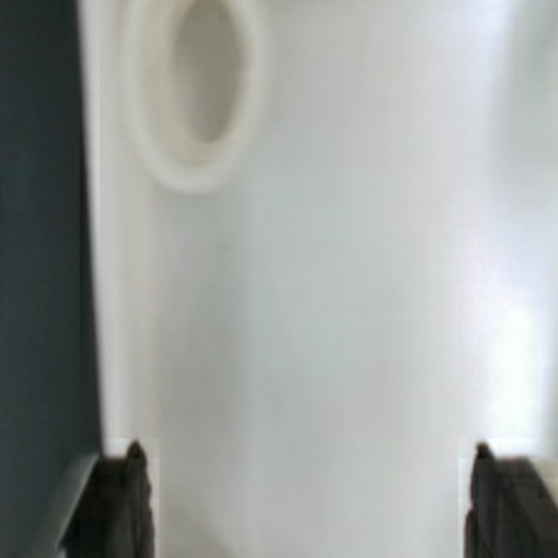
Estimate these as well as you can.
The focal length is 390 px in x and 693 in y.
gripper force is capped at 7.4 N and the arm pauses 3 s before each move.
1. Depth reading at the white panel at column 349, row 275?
Looks like 132 millimeters.
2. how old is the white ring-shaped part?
can't tell its age from a photo.
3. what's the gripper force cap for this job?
7.4 N
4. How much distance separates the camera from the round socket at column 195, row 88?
I'd estimate 123 millimeters.
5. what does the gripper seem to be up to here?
maybe approaching the pale surface, hard to be sure
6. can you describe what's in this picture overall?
it's a blurry close-up of a smooth, pale surface with a raised white ring around an oval opening near the top left. a dark strip runs down the left side, and there's a bright glare on the right. two dark gripper fingertips poke in at the bottom corners.
